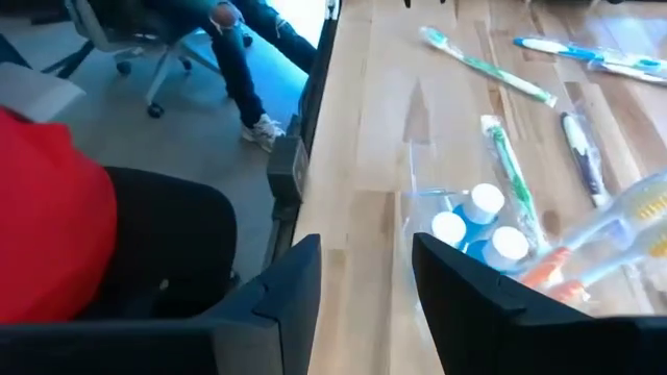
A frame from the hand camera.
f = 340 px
Which is farther from the spot the photo was taken from, pixel [106, 114] or pixel [266, 47]? Answer in a sentence.
Checking pixel [106, 114] against pixel [266, 47], the farther from the camera turns out to be pixel [266, 47].
What's the z-distance of pixel [319, 146] from the camera? Answer in a sentence.
The image puts pixel [319, 146] at a depth of 39 cm.
What's the distance to pixel [98, 220] from the camera position? Answer in a sentence.
From the viewpoint of this photo, pixel [98, 220] is 52 cm away.
how far pixel [639, 243] from pixel [98, 220]
Tell me briefly.
Straight-line distance, pixel [639, 243] to pixel [98, 220]: 64 cm.
What's the range from the camera to pixel [512, 232]? Answer in a sentence.
Pixel [512, 232] appears at a camera distance of 22 cm.
How far off is pixel [639, 243] from whoever took this picture? Answer in a sentence.
Along the camera's viewing axis, pixel [639, 243] is 17 cm out.
What distance is pixel [36, 52] from the camera at? Answer in a sentence.
From where the picture was taken, pixel [36, 52] is about 175 cm away.
In three-dimensional space, how far apart are pixel [266, 47] and pixel [512, 232]? Answer in a sentence.
Pixel [266, 47] and pixel [512, 232] are 180 cm apart.
